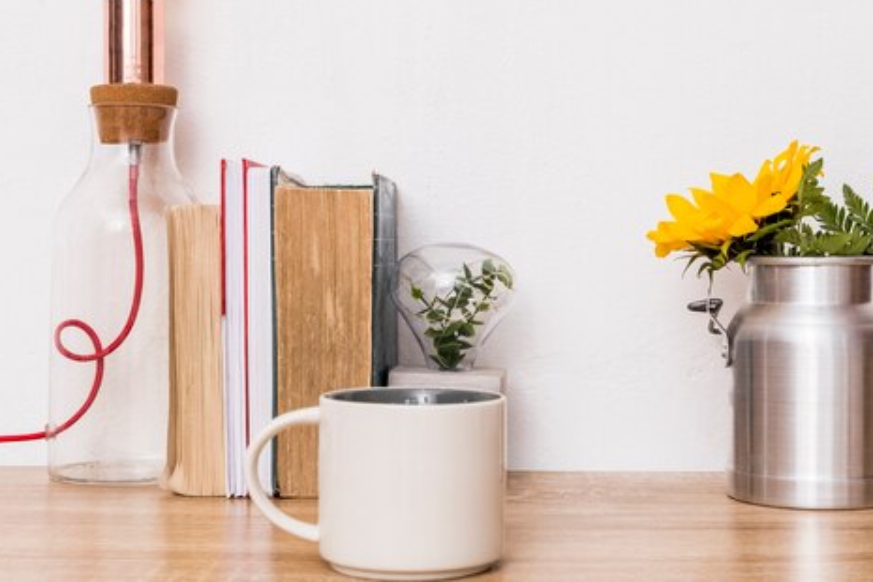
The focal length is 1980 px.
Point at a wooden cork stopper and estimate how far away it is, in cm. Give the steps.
Position in the image: (134, 111)
Edge pixels: (96, 113), (177, 104)
Size in the image = sqrt((177 - 96)^2 + (113 - 104)^2) = 81 px
True size: about 5.8 cm
Depth = focal length * true size / size in the image = 1980 * 5.8 / 81 = 141.8 cm
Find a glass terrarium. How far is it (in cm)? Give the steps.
Position in the image: (453, 301)
Edge pixels: (445, 368), (459, 245)
Size in the image = sqrt((459 - 445)^2 + (368 - 245)^2) = 124 px
True size: about 8.7 cm
Depth = focal length * true size / size in the image = 1980 * 8.7 / 124 = 138.9 cm
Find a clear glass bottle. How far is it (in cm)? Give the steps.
Position in the image: (111, 295)
Edge pixels: (100, 479), (134, 85)
Size in the image = sqrt((134 - 100)^2 + (479 - 85)^2) = 395 px
True size: about 28.3 cm
Depth = focal length * true size / size in the image = 1980 * 28.3 / 395 = 141.9 cm
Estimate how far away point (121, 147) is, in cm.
142.2
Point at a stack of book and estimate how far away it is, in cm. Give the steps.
Position in the image: (275, 321)
Edge pixels: (211, 494), (320, 186)
Size in the image = sqrt((320 - 211)^2 + (494 - 186)^2) = 327 px
True size: about 22.0 cm
Depth = focal length * true size / size in the image = 1980 * 22.0 / 327 = 133.2 cm
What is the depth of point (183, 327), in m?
1.352
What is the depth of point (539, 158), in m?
1.483
